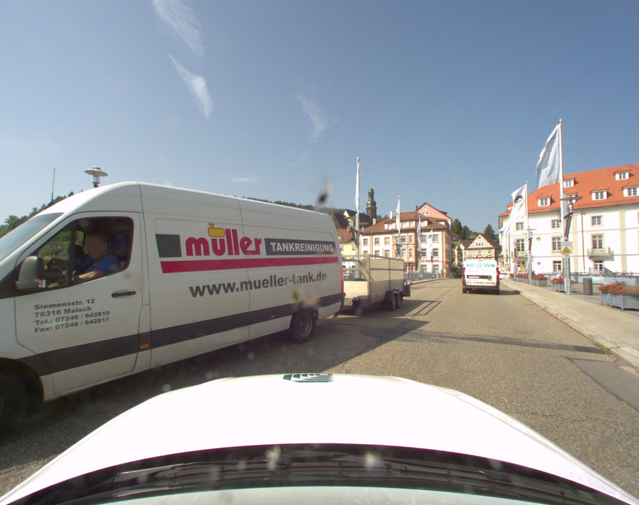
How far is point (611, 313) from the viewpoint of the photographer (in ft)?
28.7

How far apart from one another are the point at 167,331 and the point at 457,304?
10.6 metres

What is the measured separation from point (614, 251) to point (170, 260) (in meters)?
59.2

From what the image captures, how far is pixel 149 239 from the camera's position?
11.7ft

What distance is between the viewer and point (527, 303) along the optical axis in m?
12.4

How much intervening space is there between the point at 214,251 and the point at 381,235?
7041 centimetres

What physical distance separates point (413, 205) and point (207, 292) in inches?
3085

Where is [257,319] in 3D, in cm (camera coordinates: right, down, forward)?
(-101, 105, 485)

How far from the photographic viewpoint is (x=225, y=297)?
14.3ft

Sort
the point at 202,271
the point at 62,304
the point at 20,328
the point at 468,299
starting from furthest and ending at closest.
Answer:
the point at 468,299, the point at 202,271, the point at 62,304, the point at 20,328

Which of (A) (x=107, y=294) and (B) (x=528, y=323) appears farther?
(B) (x=528, y=323)

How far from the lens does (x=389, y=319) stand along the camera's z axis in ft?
27.5

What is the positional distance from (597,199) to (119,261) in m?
61.4

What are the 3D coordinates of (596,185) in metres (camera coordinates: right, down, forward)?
(42.24, -10.12, 49.25)

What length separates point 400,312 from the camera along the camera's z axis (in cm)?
953

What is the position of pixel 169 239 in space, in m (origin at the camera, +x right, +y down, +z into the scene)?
(-1.89, -0.17, 3.74)

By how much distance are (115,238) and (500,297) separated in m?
15.6

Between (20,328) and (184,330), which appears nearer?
(20,328)

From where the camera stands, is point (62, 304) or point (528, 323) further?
point (528, 323)

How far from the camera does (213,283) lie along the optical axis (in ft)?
13.8

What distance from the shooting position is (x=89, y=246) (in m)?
3.12

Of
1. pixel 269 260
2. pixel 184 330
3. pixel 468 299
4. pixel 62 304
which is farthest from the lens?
pixel 468 299

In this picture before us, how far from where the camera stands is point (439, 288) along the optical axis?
2075cm
